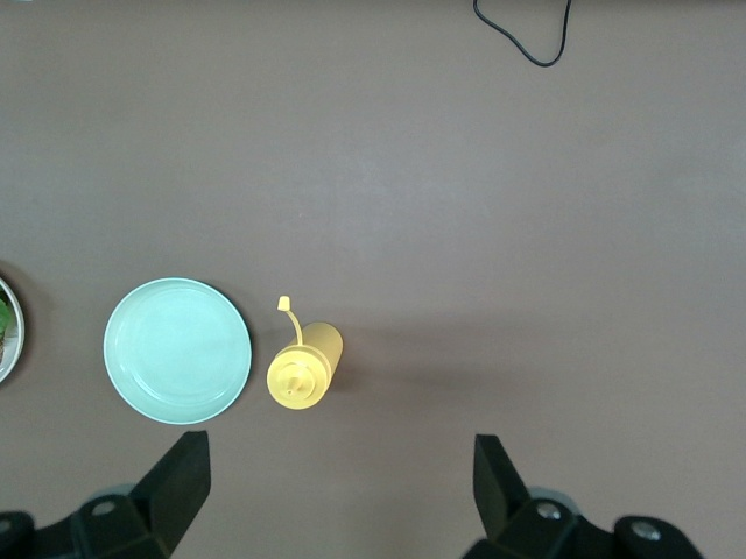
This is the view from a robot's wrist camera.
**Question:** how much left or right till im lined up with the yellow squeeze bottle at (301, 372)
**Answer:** 6.0 centimetres left

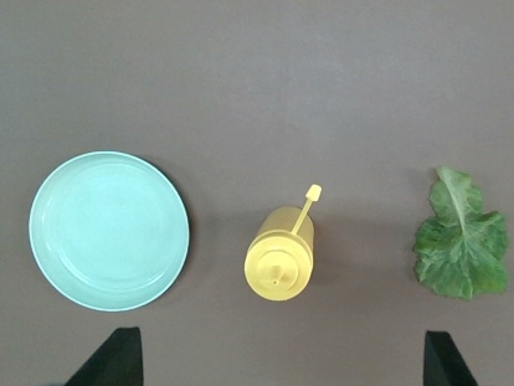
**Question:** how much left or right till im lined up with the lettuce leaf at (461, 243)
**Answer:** 18.4 centimetres right

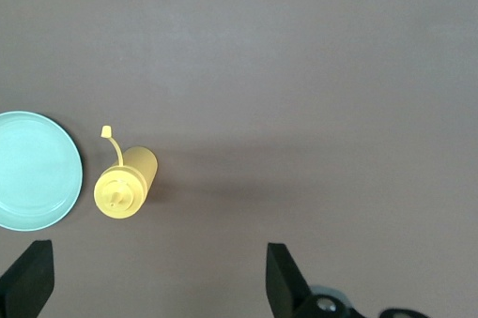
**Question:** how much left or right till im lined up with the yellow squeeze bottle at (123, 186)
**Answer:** 6.3 centimetres left

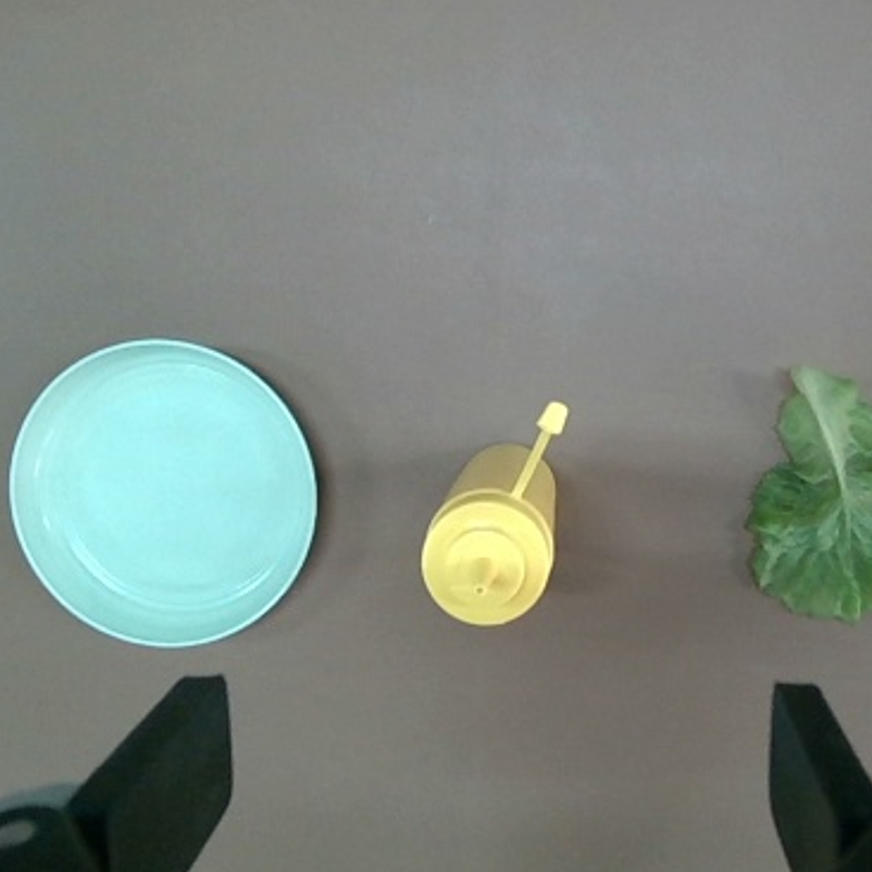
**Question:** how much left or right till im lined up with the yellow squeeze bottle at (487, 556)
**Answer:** 2.6 centimetres left

